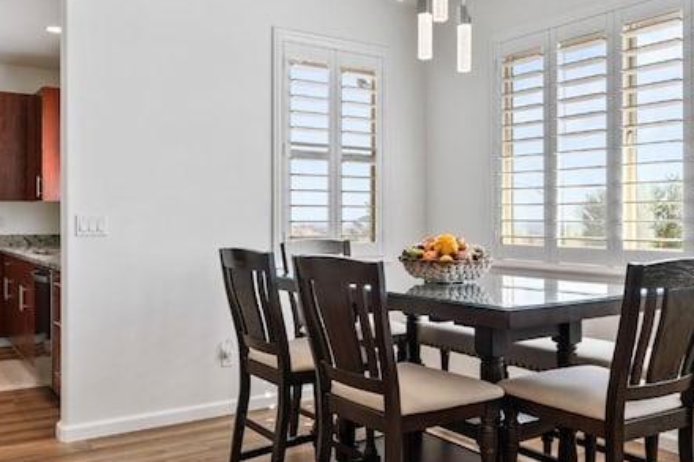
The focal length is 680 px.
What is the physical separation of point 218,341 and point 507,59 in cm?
248

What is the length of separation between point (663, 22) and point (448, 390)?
231cm

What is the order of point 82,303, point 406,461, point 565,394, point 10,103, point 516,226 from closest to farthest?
point 565,394 < point 406,461 < point 82,303 < point 516,226 < point 10,103

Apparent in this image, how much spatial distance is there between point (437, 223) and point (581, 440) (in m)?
2.06

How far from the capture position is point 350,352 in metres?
2.11

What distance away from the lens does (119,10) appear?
3573 millimetres

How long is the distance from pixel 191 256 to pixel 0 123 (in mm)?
3419

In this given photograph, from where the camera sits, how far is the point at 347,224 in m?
4.49

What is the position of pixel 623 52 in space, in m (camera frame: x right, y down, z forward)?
(1.45, -0.93, 3.52)

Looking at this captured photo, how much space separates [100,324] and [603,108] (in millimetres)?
2918

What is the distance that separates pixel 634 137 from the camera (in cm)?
348

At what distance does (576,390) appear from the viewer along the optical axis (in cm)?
213

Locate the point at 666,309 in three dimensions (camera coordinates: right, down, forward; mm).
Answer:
(917, 226, 1958)

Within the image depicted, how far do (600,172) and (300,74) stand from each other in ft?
6.17

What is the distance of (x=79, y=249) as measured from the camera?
3.48 meters

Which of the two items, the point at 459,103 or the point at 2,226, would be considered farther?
the point at 2,226

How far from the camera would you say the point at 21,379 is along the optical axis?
15.7 ft

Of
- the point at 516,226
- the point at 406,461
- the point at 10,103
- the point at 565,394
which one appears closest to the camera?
the point at 565,394

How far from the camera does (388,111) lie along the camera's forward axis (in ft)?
15.3

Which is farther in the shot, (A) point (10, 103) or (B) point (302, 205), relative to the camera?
(A) point (10, 103)

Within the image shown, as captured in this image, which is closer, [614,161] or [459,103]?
[614,161]

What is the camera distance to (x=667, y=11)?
3318 mm

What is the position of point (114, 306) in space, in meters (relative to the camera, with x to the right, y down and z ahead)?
(-1.24, 0.40, 3.61)
